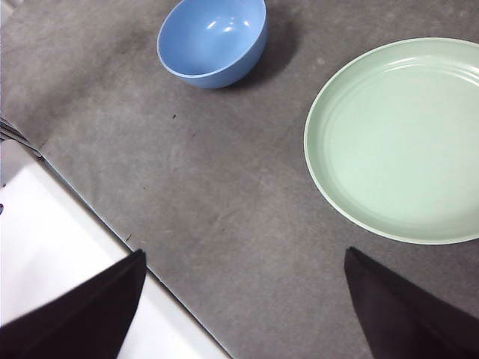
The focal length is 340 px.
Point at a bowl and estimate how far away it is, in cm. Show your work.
Location: (212, 38)
Edges: (156, 44), (265, 44)
Span in the image = 265 - 156 = 109 px
Actual span: about 13.3 cm
Distance = focal length * actual span / span in the image = 340 * 13.3 / 109 = 41.5 cm
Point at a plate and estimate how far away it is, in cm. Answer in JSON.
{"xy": [397, 138], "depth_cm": 32.3}
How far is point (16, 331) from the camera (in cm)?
7.3
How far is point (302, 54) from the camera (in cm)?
39.9
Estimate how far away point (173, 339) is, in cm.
32.5
